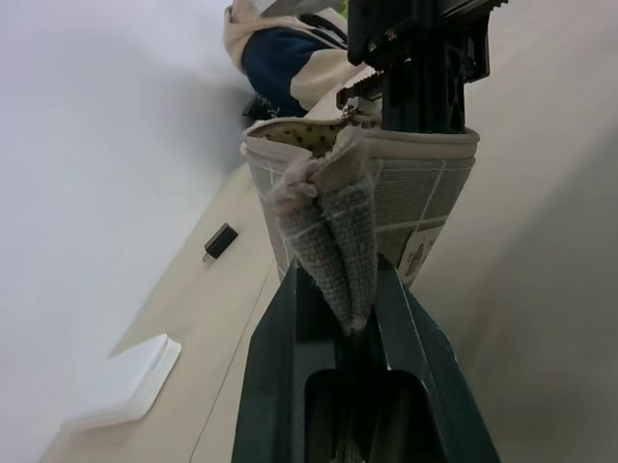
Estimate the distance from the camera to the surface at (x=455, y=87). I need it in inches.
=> About 5.7 inches from the camera.
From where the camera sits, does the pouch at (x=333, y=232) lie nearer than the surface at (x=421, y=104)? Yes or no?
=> Yes.
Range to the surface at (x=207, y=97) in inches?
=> 34.9 inches.
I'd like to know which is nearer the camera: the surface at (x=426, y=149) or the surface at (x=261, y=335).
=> The surface at (x=261, y=335), it seems.
